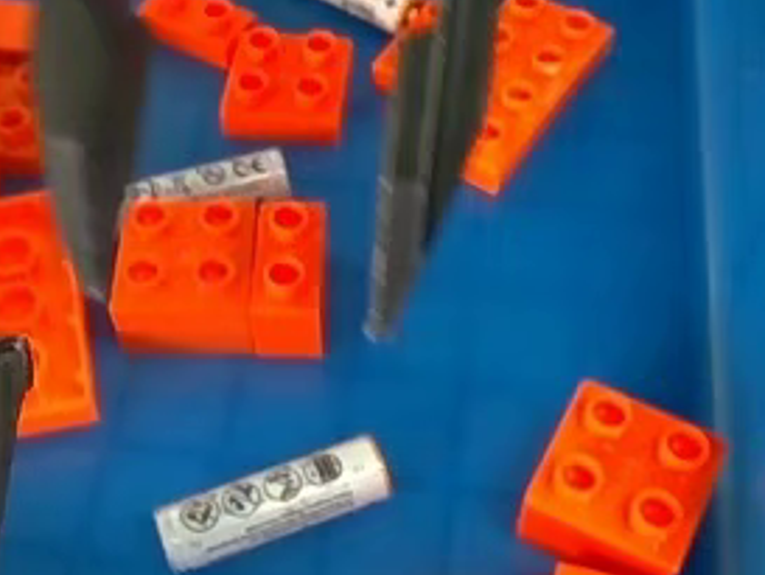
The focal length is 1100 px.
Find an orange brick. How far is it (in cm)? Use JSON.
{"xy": [623, 483], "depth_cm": 19.8}
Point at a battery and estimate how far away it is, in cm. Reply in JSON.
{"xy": [236, 517], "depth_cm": 20.5}
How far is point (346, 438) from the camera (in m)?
0.223
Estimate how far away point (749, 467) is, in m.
0.200
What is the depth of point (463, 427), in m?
0.223
